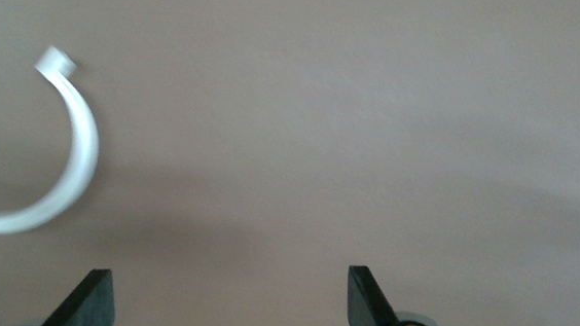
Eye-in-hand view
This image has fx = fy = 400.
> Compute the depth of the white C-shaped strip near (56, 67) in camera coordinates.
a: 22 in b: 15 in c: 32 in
b
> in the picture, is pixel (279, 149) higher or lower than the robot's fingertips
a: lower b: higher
b
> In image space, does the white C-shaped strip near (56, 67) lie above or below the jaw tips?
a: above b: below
a
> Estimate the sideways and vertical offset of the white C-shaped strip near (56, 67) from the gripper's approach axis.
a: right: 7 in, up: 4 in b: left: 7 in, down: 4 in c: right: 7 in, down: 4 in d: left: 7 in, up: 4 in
d
